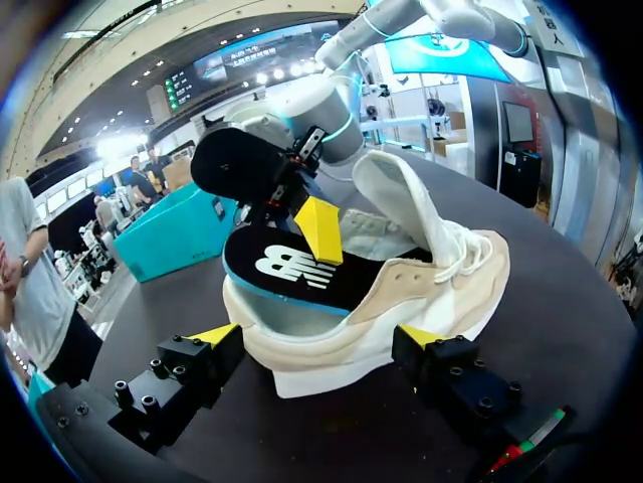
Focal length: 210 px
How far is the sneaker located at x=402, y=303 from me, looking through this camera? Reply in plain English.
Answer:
Approximately 120 millimetres.
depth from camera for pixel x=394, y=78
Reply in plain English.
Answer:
3214 millimetres, roughly.
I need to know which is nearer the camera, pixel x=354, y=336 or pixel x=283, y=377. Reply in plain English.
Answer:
pixel x=354, y=336
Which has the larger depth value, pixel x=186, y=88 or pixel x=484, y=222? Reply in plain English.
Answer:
Looks like pixel x=186, y=88.
